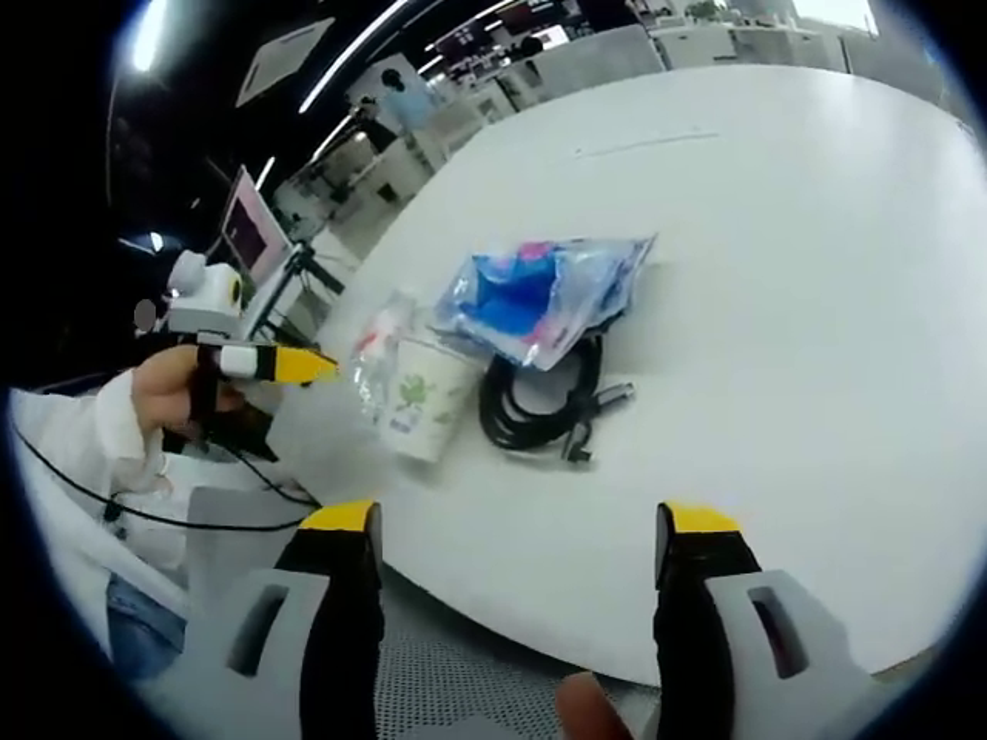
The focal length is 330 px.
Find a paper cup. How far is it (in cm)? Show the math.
Position in the image: (434, 381)
Edges: (390, 385), (459, 417)
Apparent span = sqrt((459 - 390)^2 + (417 - 385)^2) = 76 px
Actual span ≈ 5.6 cm
Distance from the camera = focal length * actual span / apparent span = 330 * 5.6 / 76 = 24.3 cm
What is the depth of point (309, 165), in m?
3.48
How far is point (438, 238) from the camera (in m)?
0.51
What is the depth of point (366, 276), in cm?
60.5
